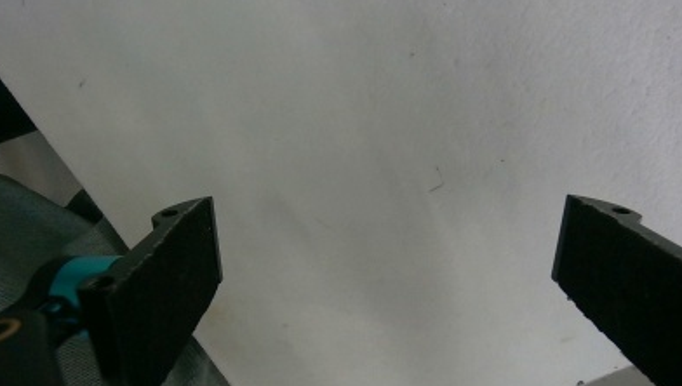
distance camera the spot at (399,164)
No need to be exact. Reply in plain English. -> I'd say 0.16 m.
distance camera the spot at (613,268)
No need to be exact. Reply in plain English. -> I'd say 0.09 m.
distance camera the spot at (467,98)
No need to be exact. Reply in plain English. -> I'd say 0.16 m.
distance camera the spot at (291,265)
No need to be exact. Reply in plain English. -> I'd say 0.17 m.
distance camera the spot at (428,87)
No need to be exact. Reply in plain English. -> I'd say 0.15 m.
distance camera the spot at (275,228)
No need to be exact. Reply in plain English. -> I'd say 0.16 m.
Please tell me the depth of the spot at (7,56) as seen from the camera. No need to be exact. Reply in plain English. -> Approximately 0.14 m.
Q: distance between the spot at (467,98) and the spot at (291,265)? No need to be exact. Reply in plain English. -> Estimated: 0.10 m.
